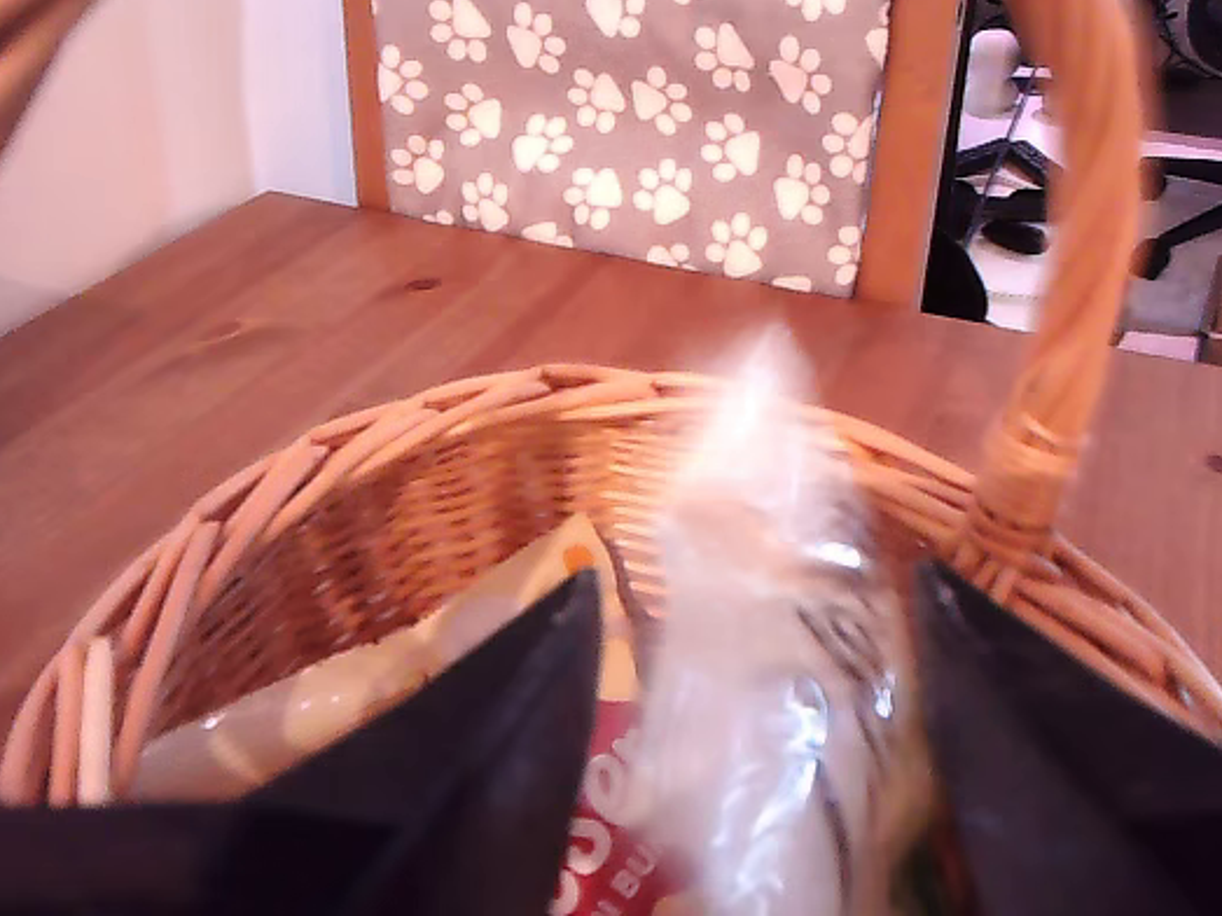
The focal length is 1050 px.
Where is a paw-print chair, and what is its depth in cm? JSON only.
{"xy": [634, 78], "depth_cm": 52.1}
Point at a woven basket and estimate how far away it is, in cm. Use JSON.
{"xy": [377, 522], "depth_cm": 24.0}
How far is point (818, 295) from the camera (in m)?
0.517
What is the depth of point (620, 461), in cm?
25.3
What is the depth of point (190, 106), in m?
0.566
